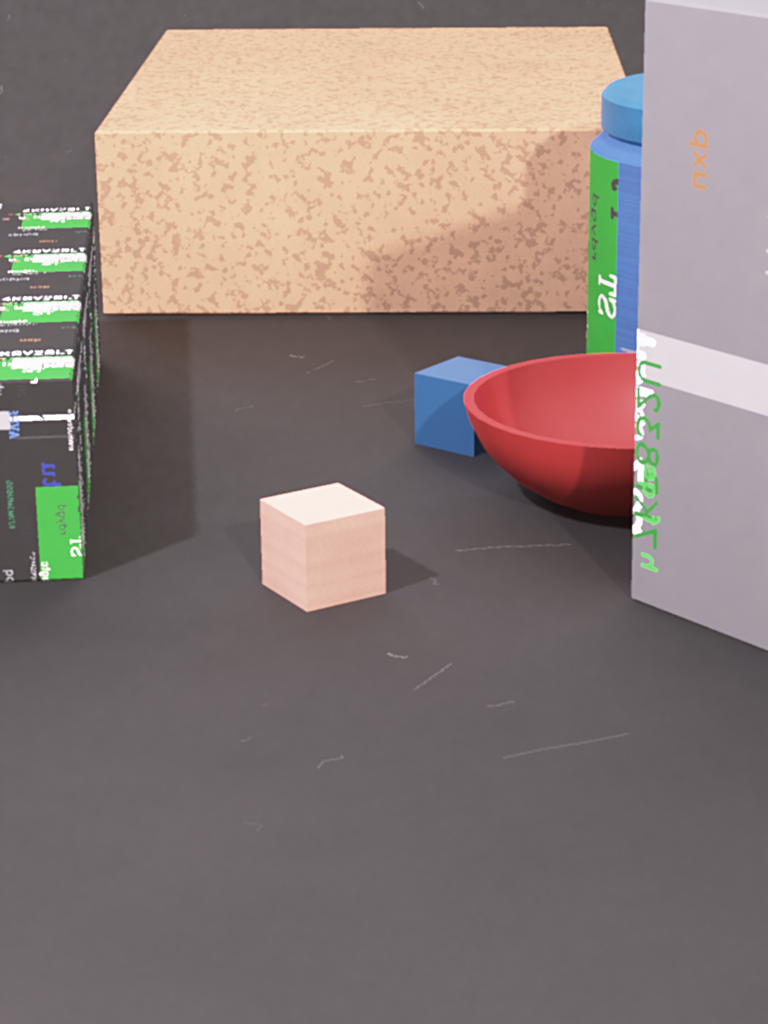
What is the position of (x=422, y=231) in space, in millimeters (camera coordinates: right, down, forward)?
(15, -107, 961)

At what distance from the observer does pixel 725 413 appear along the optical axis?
645mm

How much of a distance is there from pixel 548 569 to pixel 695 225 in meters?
0.120

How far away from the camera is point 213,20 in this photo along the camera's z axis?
1.693 metres

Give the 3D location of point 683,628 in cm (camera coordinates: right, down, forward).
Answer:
(8.0, 3.1, 66.9)

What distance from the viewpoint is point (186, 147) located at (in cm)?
95.2

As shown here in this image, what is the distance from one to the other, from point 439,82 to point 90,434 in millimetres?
311

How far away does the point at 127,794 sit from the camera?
0.578 metres

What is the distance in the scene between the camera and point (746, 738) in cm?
60.3

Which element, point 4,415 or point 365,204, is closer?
point 4,415

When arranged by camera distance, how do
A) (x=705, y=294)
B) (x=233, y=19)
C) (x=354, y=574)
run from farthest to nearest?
1. (x=233, y=19)
2. (x=354, y=574)
3. (x=705, y=294)

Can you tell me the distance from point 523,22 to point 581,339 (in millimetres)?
778

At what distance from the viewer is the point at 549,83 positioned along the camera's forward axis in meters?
1.038

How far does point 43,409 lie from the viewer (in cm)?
69.0

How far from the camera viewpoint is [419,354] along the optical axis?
3.020ft

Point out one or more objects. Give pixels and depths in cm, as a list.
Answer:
- box (353, 171): 95.4 cm

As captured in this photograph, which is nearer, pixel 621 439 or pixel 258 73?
pixel 621 439

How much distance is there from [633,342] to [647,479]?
0.182 metres
